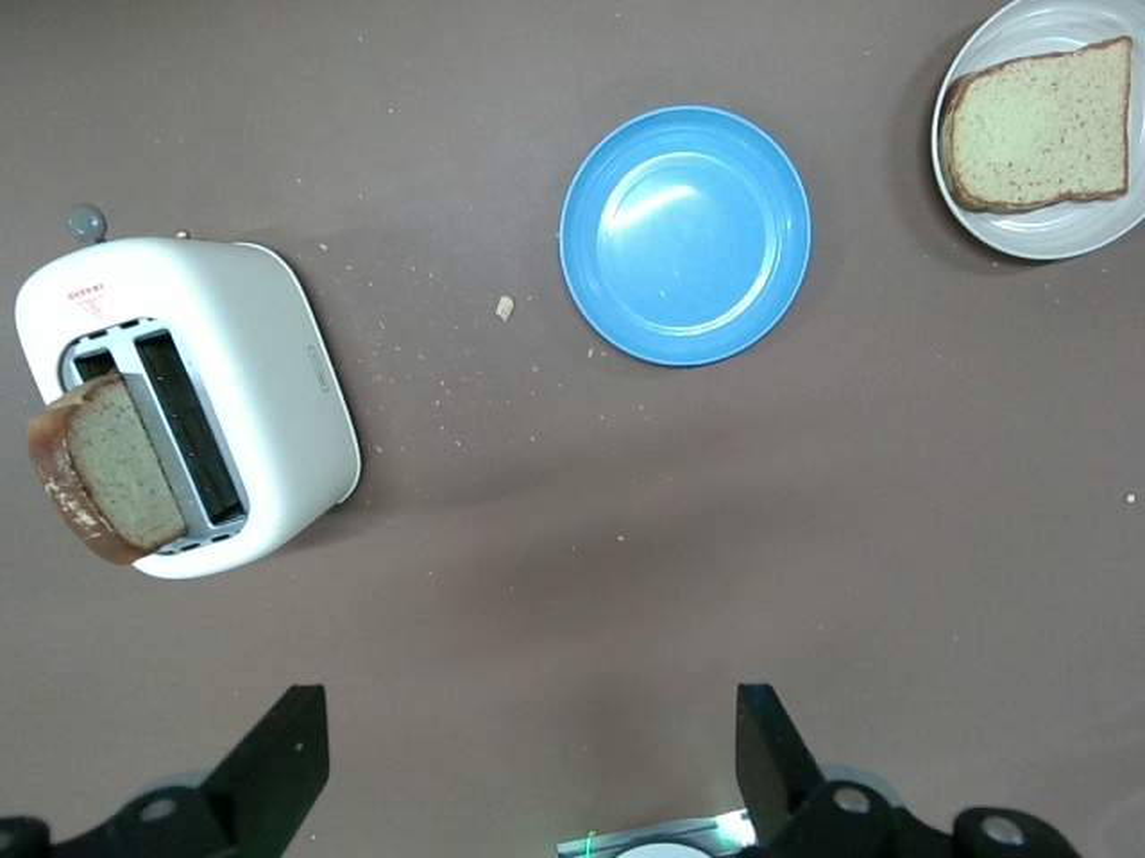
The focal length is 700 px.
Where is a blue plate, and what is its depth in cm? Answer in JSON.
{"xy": [686, 218], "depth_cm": 56.0}
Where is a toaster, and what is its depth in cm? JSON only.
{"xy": [204, 322], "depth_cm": 43.0}
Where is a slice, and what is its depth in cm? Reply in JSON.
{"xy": [1034, 134], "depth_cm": 53.3}
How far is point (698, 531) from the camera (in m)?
0.624
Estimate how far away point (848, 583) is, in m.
0.633
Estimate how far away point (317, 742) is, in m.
0.147
